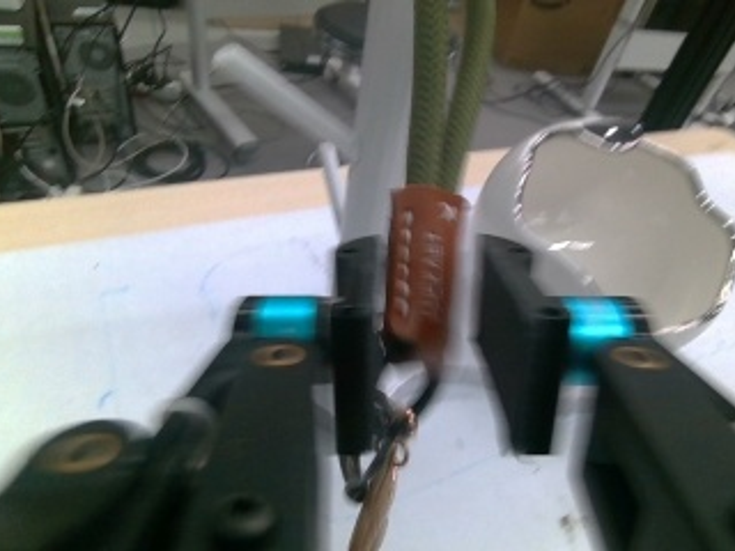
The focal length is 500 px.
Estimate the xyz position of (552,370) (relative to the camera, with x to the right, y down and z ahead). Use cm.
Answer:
(3.0, 1.5, 8.0)

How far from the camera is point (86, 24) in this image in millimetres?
1309

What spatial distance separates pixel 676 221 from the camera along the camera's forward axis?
0.914ft

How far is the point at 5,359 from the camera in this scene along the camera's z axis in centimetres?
24.4

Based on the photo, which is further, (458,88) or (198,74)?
(198,74)

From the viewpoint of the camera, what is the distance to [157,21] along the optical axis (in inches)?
84.35

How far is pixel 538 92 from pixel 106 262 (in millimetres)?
2589

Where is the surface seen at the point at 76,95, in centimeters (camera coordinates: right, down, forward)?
(-78.0, -48.5, 136.2)

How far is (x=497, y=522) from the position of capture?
0.22 metres

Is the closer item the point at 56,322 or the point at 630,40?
the point at 56,322

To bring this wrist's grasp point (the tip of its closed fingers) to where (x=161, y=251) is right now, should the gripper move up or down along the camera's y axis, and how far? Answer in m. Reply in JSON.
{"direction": "up", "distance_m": 0.022}

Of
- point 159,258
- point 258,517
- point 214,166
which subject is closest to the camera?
point 258,517

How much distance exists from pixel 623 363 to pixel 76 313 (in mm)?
276

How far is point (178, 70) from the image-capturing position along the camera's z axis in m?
1.82

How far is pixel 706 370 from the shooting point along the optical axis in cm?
30.5

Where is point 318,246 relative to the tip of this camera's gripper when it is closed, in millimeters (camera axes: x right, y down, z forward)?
(-47, -27, 223)

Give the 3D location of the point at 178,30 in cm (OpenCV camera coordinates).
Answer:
(-79.1, -102.4, 210.4)

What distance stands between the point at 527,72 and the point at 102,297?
2777mm

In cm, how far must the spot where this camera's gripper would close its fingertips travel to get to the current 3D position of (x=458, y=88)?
6.1

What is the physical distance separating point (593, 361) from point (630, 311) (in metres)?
0.02

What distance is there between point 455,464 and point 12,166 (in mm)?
1393

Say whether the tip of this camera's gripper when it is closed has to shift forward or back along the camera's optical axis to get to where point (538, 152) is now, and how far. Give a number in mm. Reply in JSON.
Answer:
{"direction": "forward", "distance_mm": 152}

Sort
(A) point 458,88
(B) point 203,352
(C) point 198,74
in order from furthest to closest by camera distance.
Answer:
(C) point 198,74, (B) point 203,352, (A) point 458,88

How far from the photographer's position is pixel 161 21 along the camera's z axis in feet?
7.04

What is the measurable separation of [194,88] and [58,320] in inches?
64.18

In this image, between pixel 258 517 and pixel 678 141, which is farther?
pixel 678 141

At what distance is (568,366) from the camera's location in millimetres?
80
